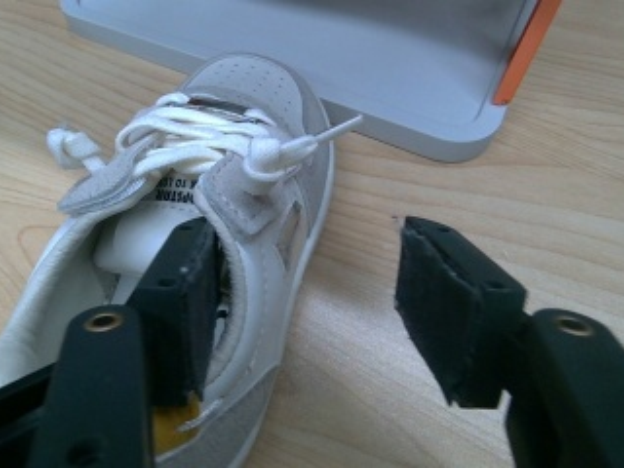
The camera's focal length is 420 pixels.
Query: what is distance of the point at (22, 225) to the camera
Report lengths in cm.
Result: 16.1
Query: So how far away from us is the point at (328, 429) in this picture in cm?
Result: 13.0
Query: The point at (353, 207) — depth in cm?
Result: 17.3
